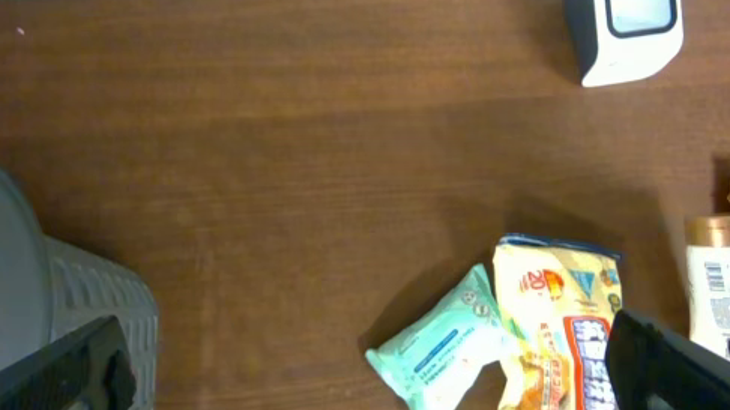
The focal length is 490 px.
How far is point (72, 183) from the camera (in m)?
0.451
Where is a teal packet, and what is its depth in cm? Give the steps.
Pixel: (427, 362)
Edges: (399, 394), (499, 315)
Span in the image = √((499 − 399)² + (394 − 315)²) = 127 px
Physical span ≈ 10.9 cm
Depth = focal length × physical span / span in the image = 490 × 10.9 / 127 = 42.1 cm
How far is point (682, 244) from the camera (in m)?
0.485
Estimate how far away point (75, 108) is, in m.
0.467
